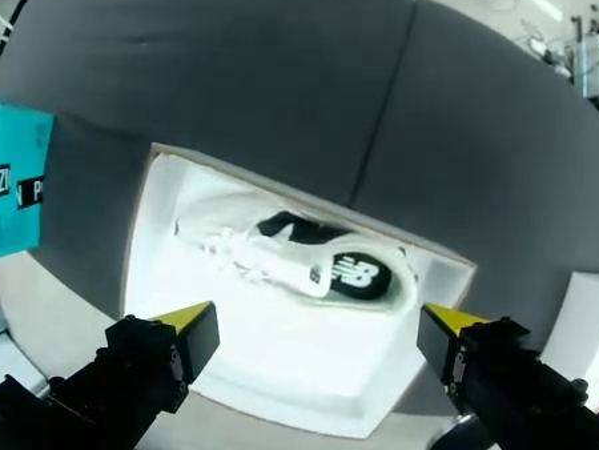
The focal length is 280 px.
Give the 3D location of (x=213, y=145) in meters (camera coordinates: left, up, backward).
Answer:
(0.119, 0.106, -0.362)

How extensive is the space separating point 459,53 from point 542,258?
36.8 cm

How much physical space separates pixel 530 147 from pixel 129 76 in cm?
66.3

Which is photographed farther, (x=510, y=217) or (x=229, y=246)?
(x=510, y=217)

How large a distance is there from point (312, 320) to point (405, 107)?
1.057 feet

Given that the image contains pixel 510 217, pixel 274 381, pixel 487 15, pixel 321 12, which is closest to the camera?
pixel 321 12

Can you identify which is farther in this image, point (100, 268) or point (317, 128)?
point (100, 268)

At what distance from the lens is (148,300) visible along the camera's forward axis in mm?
374

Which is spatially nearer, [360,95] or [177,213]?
[360,95]

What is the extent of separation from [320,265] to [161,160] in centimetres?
21.1

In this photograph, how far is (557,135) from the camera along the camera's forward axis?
0.31 meters

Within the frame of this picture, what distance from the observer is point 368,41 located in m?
0.32

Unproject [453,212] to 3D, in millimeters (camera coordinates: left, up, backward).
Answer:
(-213, 15, -349)

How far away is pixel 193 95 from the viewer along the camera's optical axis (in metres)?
0.35

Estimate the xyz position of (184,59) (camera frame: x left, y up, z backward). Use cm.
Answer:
(18.0, 24.4, -34.5)

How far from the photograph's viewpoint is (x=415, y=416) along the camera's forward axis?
0.41 m

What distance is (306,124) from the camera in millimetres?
348

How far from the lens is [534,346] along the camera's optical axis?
37.4cm

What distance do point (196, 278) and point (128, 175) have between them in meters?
0.20

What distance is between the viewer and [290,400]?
1.183ft

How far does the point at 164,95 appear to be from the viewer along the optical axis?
14.03 inches

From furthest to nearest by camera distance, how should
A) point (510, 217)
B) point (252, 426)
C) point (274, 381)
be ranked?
point (252, 426), point (274, 381), point (510, 217)

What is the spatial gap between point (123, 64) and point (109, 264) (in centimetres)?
34.3
